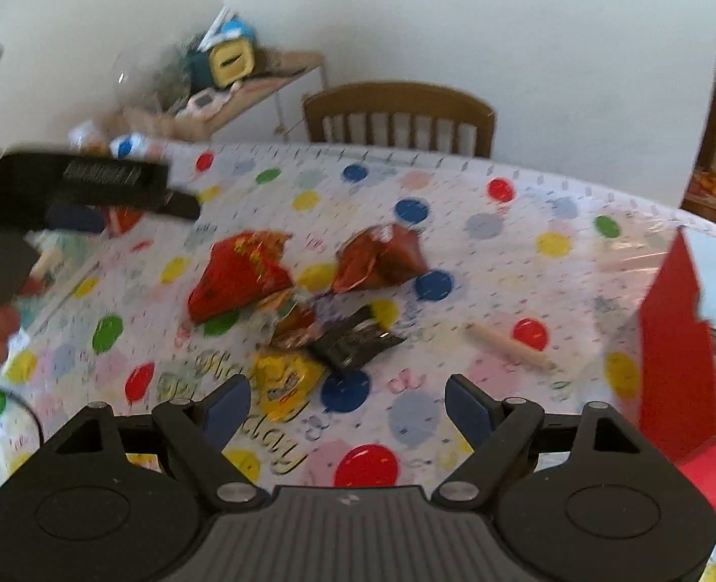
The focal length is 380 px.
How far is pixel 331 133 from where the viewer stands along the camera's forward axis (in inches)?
35.06

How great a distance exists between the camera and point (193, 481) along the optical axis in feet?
0.195

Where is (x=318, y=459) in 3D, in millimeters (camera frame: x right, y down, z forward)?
(-29, 124, 259)

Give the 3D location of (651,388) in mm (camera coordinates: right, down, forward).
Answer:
(244, 81, 236)

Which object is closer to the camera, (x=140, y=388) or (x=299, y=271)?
(x=140, y=388)

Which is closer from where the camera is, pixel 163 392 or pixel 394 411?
pixel 394 411

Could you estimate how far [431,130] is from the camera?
32.19 inches

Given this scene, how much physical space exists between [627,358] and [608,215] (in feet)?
0.768

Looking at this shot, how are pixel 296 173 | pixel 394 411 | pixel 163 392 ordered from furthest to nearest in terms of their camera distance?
pixel 296 173 → pixel 163 392 → pixel 394 411

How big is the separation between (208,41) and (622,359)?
119.8 cm

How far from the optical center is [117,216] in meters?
0.487

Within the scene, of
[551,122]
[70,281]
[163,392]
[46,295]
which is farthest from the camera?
[551,122]

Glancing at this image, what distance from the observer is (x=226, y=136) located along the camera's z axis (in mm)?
755

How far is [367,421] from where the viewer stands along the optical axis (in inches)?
10.91

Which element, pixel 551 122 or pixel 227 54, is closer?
pixel 227 54

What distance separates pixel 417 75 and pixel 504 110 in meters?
0.287

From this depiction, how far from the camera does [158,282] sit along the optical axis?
1.352 ft

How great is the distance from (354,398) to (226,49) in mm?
1033

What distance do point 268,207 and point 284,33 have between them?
929mm

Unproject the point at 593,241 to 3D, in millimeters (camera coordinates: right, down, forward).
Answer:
(283, -59, 390)

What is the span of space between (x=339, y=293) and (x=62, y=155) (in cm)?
28.8

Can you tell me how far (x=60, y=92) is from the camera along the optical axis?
587 mm

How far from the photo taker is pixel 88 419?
7.0 cm
